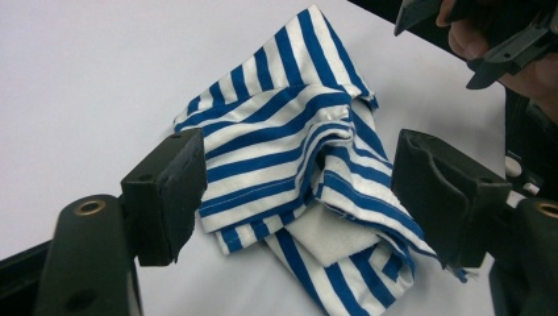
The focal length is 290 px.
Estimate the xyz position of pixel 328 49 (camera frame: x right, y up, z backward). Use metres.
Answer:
(0.033, 0.073, -0.191)

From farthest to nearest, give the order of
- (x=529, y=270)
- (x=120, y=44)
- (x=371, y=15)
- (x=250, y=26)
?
(x=371, y=15) → (x=250, y=26) → (x=120, y=44) → (x=529, y=270)

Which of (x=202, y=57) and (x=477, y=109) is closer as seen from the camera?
(x=202, y=57)

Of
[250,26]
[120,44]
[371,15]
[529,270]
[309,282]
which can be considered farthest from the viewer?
[371,15]

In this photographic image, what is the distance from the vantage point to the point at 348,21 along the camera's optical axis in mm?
429

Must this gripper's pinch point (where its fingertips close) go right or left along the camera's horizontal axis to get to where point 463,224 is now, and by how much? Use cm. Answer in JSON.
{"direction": "right", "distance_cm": 4.0}

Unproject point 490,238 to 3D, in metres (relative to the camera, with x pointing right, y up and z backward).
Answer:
(0.050, -0.019, -0.068)

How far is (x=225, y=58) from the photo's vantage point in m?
0.289

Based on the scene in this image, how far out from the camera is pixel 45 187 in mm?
168

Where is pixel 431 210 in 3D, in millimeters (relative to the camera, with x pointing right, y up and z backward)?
(42, -14, -79)

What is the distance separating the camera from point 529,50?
0.526 feet

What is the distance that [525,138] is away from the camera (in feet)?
1.068

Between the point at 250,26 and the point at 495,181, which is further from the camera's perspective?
the point at 250,26

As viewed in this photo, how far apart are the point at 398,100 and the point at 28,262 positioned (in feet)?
1.117

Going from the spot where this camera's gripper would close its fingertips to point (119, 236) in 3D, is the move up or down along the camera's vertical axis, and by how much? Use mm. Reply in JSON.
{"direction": "down", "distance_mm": 22}

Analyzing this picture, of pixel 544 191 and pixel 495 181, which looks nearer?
pixel 495 181

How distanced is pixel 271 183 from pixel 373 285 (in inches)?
3.35

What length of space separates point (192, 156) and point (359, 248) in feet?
0.384

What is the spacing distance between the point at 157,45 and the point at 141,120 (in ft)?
0.329

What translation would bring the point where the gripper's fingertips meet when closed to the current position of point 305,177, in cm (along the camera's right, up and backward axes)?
(1.1, -1.6, -5.7)

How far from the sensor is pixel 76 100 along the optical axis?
0.696 feet

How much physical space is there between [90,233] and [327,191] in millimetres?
108

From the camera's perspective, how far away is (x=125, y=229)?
6.6 centimetres

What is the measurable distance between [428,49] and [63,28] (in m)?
0.474

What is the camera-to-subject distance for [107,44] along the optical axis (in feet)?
0.846

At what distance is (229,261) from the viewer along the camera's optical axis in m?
0.171

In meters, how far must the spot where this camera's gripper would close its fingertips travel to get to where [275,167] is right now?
0.071
